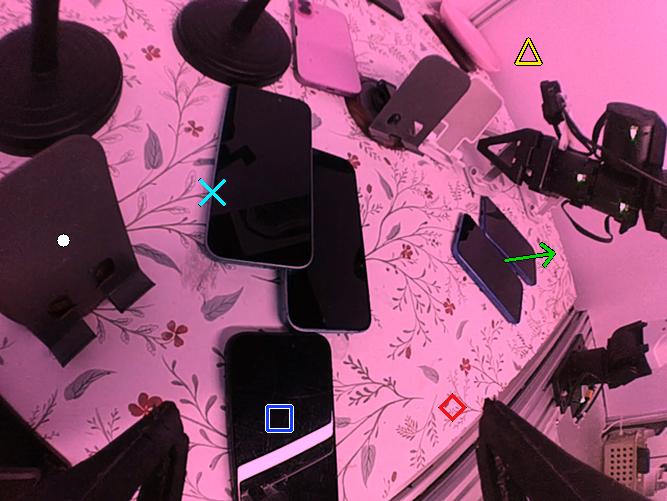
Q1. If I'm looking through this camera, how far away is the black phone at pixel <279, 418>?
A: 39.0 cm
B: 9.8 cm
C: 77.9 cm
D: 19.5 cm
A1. D

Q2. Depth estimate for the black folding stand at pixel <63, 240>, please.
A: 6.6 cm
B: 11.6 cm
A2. B

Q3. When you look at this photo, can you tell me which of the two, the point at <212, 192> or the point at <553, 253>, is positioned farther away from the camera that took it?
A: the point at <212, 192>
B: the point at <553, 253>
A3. B

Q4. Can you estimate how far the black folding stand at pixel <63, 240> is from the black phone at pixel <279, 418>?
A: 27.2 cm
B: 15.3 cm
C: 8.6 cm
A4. B

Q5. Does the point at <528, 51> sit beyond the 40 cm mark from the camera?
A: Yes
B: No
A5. A

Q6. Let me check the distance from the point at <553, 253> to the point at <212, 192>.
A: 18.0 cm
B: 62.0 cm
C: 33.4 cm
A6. B

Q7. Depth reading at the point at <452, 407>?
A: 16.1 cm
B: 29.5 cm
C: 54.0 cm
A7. B

